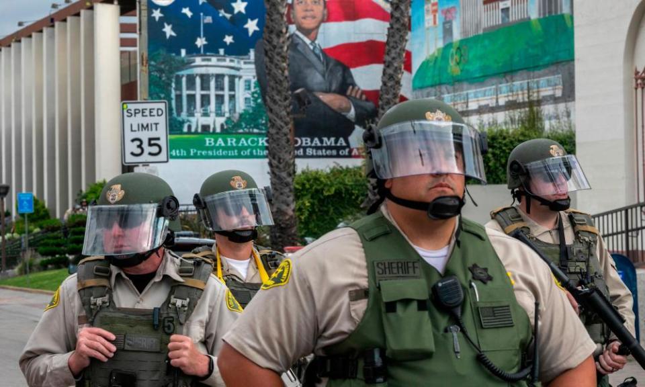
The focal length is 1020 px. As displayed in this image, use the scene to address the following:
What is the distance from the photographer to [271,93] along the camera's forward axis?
18594 millimetres

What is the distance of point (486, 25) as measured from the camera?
35.0 meters

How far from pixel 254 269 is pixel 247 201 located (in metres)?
0.49

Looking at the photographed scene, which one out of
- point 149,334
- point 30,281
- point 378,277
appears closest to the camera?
point 378,277

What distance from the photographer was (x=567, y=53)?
31938 millimetres

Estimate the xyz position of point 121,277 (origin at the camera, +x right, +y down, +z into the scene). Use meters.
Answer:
(-0.89, 0.37, 4.51)

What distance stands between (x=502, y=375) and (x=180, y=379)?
184 centimetres

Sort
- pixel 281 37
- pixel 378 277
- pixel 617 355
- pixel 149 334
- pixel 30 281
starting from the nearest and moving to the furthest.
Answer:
pixel 378 277 < pixel 149 334 < pixel 617 355 < pixel 281 37 < pixel 30 281

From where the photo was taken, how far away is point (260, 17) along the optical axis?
4609cm

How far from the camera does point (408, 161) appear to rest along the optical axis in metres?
3.20

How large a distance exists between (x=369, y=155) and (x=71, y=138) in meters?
58.9

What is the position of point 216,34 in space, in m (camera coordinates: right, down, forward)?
(-4.76, -7.10, 45.41)

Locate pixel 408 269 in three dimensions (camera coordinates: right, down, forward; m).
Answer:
(0.26, 0.23, 3.04)

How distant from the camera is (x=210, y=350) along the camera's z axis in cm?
451

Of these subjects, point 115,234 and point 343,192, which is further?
point 343,192

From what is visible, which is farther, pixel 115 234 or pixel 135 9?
pixel 135 9

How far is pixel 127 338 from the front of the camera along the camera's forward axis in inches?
171

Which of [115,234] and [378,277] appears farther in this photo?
[115,234]

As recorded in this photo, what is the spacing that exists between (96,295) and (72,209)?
39.5 m

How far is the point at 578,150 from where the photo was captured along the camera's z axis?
757 inches

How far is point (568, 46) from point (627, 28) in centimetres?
1407

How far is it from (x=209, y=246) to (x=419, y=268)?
4.13 m

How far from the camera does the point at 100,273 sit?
4.45 meters
